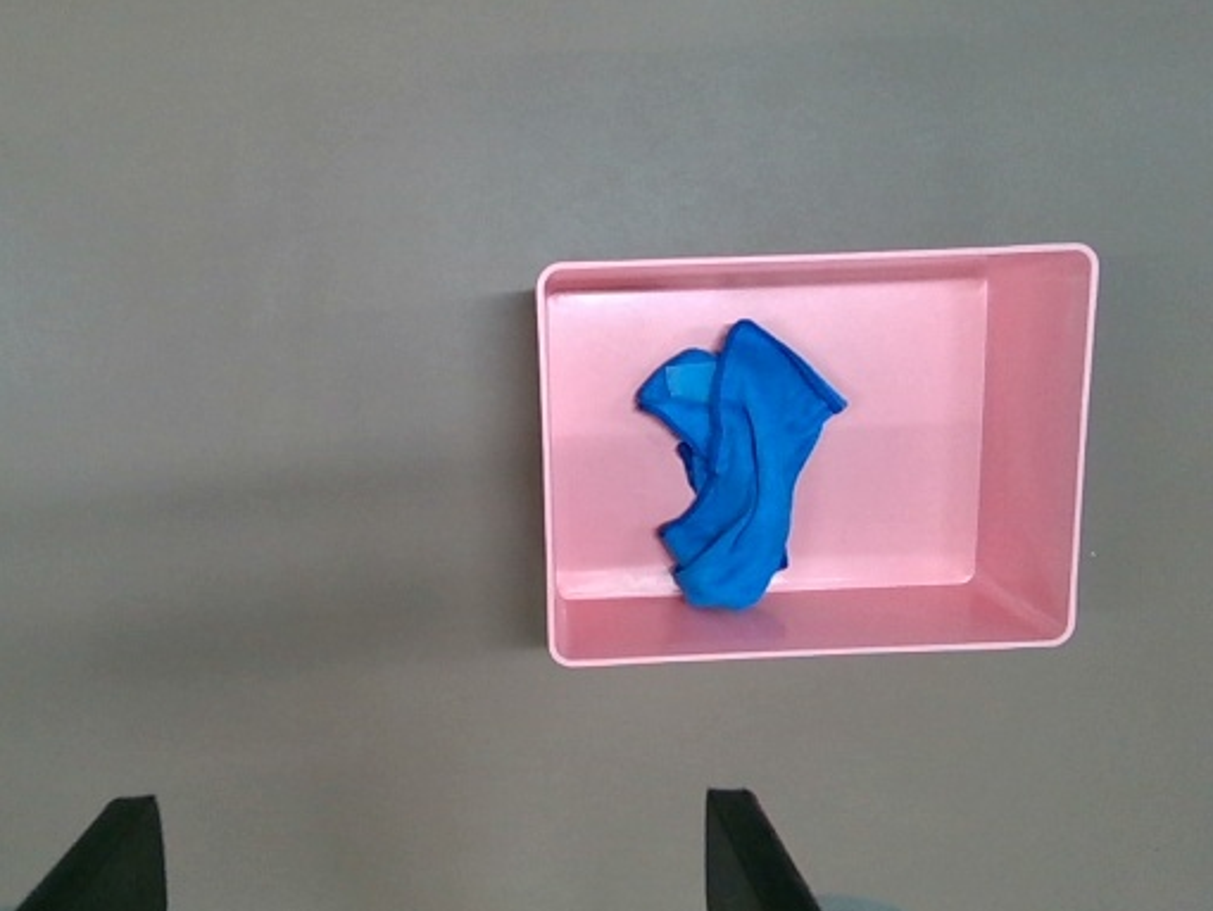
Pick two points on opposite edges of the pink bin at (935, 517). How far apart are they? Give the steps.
True size ≈ 33.0 cm
Edge pixels: (545, 465), (1082, 445)
Size in pixels = √((1082 - 545)² + (465 - 445)²) = 537 px
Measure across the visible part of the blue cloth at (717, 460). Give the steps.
True size ≈ 17.3 cm
Edge pixels: (675, 574), (767, 331)
Size in pixels = √((767 - 675)² + (574 - 331)²) = 260 px
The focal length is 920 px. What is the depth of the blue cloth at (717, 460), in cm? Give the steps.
Depth = focal length × true size / size in pixels = 920 × 17.3 / 260 = 61.2 cm
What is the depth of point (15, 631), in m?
0.66
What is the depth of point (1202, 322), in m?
0.62
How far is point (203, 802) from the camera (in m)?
0.68
